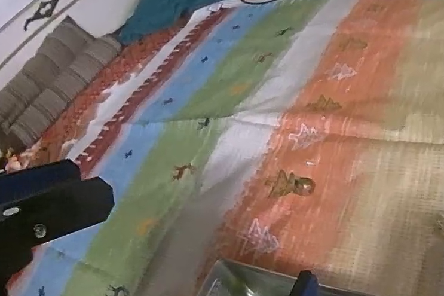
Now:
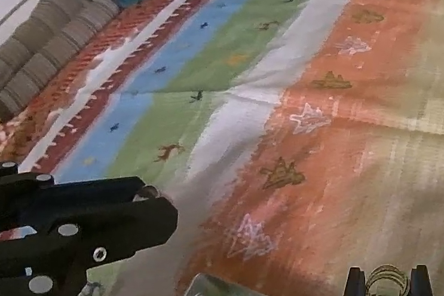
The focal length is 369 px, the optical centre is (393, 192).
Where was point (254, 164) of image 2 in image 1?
[260, 178]
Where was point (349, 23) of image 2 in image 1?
[337, 51]
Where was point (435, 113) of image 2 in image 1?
[415, 124]
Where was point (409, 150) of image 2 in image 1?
[393, 157]
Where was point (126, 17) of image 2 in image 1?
[129, 54]
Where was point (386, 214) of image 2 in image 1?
[376, 211]
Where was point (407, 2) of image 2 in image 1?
[388, 28]
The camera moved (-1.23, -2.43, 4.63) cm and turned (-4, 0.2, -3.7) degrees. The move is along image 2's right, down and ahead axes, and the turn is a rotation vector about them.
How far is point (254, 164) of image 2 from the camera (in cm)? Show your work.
Match in image 1: (260, 178)
Lens distortion: too large to triangulate
Depth by eye ~ 31.4 cm
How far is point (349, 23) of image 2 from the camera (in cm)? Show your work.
Match in image 1: (337, 51)
Lens distortion: too large to triangulate
Depth by eye ~ 44.9 cm
